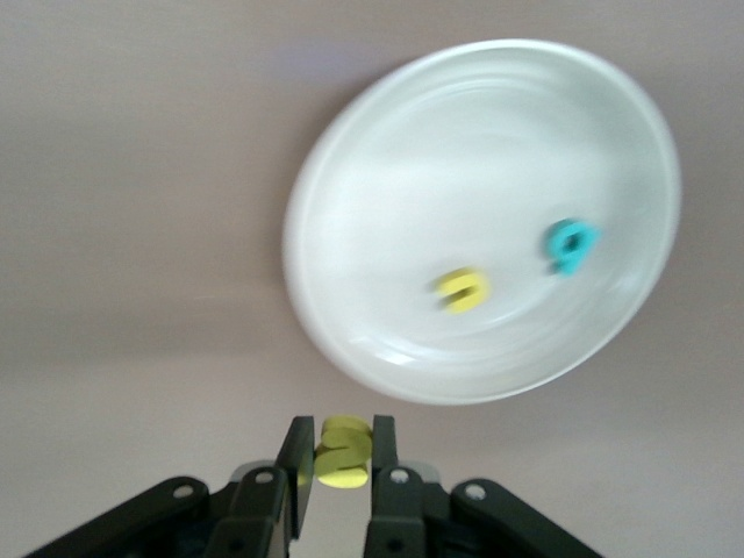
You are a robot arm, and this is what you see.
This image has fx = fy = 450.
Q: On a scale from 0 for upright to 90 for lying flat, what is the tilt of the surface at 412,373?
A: 60 deg
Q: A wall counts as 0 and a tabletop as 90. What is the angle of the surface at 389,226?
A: 86 deg
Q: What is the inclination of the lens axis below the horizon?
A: 63 deg
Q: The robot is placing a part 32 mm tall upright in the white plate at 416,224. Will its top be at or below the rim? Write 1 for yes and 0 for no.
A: 0
